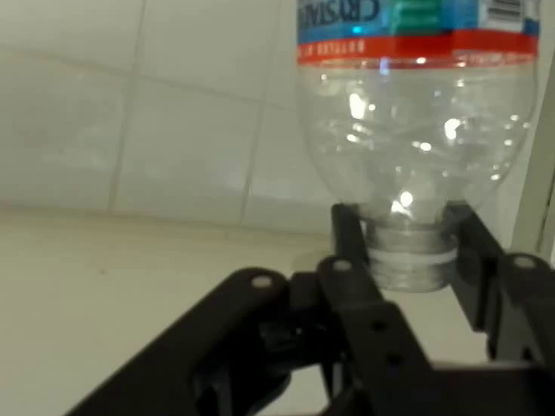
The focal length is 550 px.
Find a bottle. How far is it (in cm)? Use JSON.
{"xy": [418, 75], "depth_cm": 13.5}
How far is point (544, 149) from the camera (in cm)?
64.7
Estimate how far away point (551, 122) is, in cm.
64.5
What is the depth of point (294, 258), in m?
0.478
